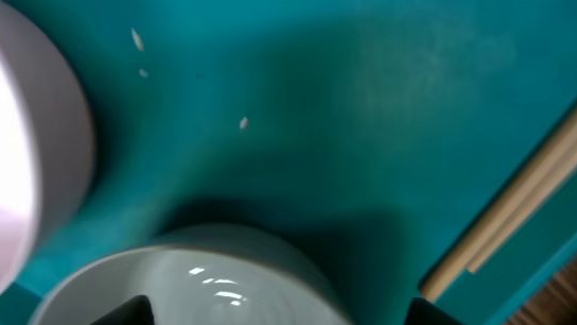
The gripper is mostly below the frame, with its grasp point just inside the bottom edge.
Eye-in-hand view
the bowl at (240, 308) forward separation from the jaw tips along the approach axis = 4.2 cm
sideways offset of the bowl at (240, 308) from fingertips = left: 1.7 cm
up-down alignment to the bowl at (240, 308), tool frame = down: 3.7 cm
